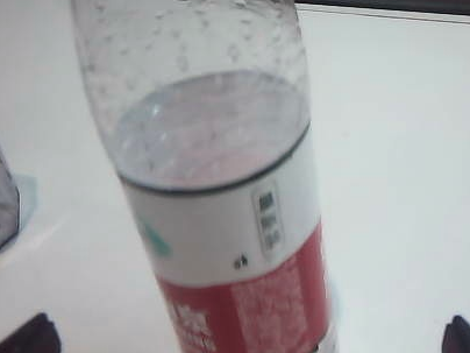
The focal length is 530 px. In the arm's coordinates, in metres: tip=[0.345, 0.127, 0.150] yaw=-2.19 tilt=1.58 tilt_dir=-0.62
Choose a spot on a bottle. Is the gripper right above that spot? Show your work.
Bottle: at (192, 51)
Spot straight below the gripper: below the picture
Offset right in the picture ≈ -0.016 m
Offset up in the picture ≈ 0.059 m
Picture right, in the arm's axes = (cos(yaw), sin(yaw)) = (cos(-2.19), sin(-2.19)) = (-0.580, -0.814)
Picture up, in the arm's axes = (-sin(yaw), cos(yaw)) = (0.814, -0.580)
Move = offset right · picture right + offset up · picture up = -0.016 · (-0.580, -0.814) + 0.059 · (0.814, -0.580) = (0.057, -0.021) m
Goal = tip + move = (0.345, 0.127) + (0.057, -0.021) = (0.402, 0.106) m
Length of the move = √(0.057² + (-0.021)²) = 0.061 m
Lined up (within 0.02 m)? 0.061 ≥ 0.02, so no
